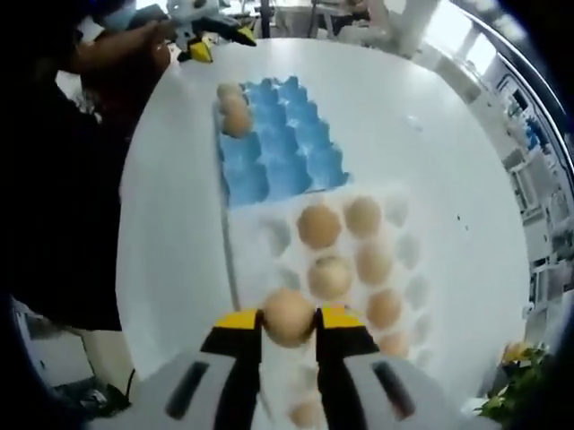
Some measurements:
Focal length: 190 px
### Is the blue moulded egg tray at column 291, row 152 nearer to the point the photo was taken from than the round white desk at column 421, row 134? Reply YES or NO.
YES

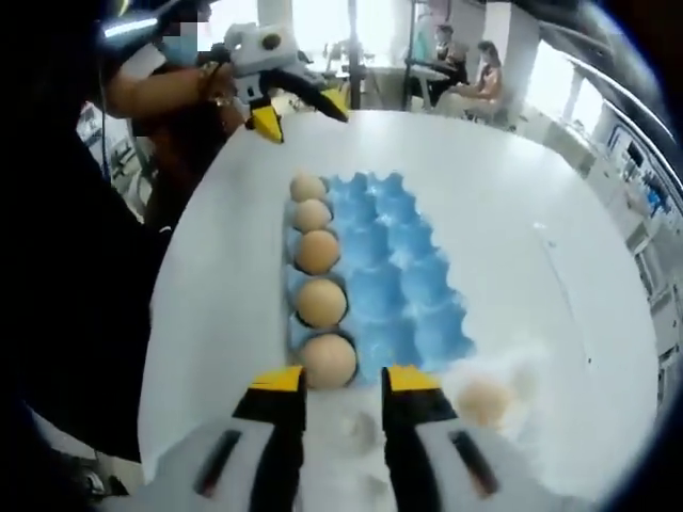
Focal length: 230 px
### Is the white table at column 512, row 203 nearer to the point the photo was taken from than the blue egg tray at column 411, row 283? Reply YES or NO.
NO

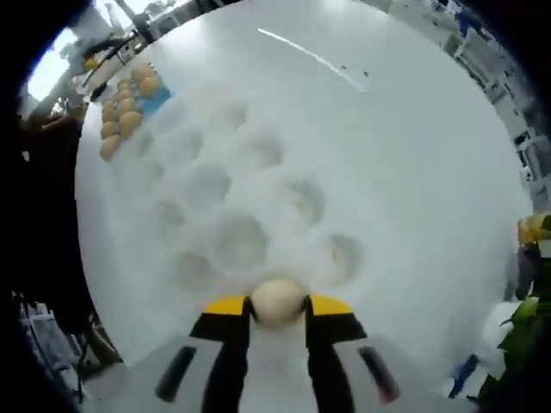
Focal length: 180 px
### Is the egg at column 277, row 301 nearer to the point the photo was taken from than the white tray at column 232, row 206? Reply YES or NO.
YES

